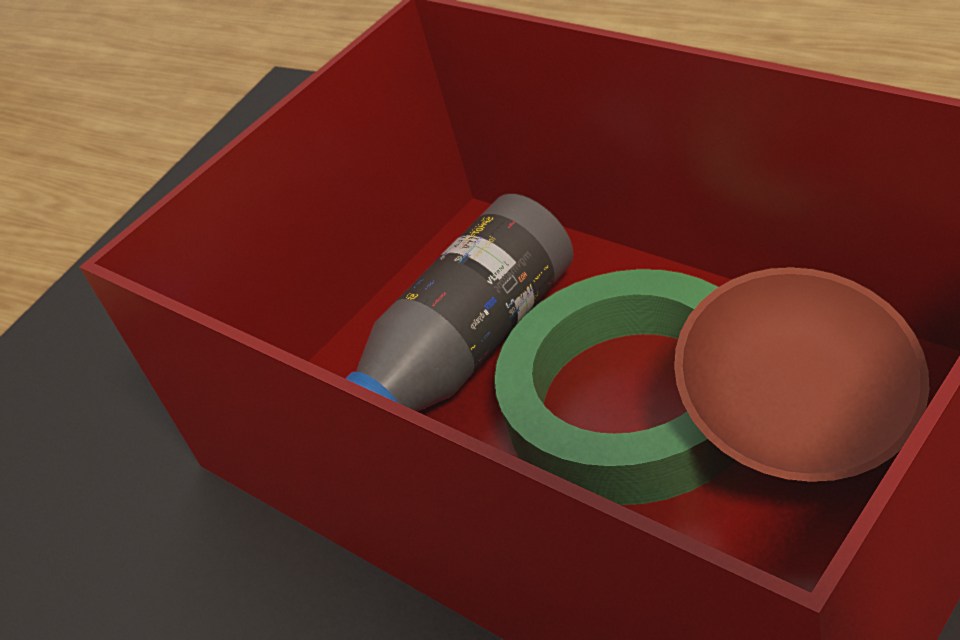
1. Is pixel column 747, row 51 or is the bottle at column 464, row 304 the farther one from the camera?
Pixel column 747, row 51.
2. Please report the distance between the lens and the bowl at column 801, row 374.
46.0 centimetres.
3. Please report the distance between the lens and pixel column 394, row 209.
58.3 centimetres.
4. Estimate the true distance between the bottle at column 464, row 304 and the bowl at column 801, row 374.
14.0 centimetres.
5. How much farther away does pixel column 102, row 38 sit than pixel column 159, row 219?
182.0 centimetres.
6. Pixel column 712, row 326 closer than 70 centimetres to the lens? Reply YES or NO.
YES.
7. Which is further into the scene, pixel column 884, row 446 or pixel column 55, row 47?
Pixel column 55, row 47.
